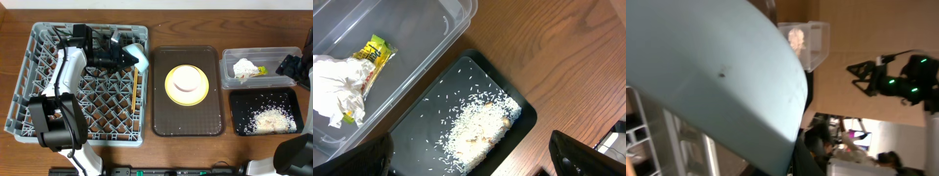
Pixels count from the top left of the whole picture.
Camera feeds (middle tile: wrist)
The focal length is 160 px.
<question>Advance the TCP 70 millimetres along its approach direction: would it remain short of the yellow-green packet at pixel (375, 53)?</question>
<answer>Yes</answer>
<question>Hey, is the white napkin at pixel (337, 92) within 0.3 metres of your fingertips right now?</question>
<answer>Yes</answer>
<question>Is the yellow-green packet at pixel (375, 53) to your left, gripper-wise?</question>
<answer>Yes</answer>
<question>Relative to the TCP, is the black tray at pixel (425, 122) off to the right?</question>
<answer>No</answer>
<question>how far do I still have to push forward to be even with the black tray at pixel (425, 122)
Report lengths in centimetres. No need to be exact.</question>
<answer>Approximately 16 centimetres</answer>
